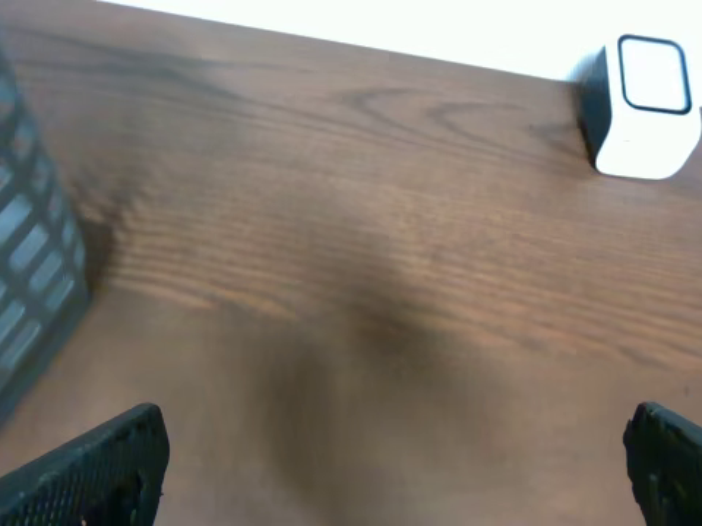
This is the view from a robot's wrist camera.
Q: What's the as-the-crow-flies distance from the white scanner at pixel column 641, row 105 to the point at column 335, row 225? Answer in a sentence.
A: The straight-line distance between the white scanner at pixel column 641, row 105 and the point at column 335, row 225 is 28.9 cm.
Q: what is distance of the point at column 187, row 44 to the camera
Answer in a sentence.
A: The point at column 187, row 44 sits 50.1 cm from the camera.
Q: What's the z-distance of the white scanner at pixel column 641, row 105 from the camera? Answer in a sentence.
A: The white scanner at pixel column 641, row 105 appears at a camera distance of 39.5 cm.
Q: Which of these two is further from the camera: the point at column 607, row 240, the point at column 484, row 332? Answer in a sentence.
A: Comparing the point at column 607, row 240 with the point at column 484, row 332, the object at greater depth is the point at column 607, row 240.
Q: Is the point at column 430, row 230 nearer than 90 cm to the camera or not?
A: Yep
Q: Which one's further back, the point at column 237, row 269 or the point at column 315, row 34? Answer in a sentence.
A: Of the pair the point at column 237, row 269 and the point at column 315, row 34, the one farther out is the point at column 315, row 34.
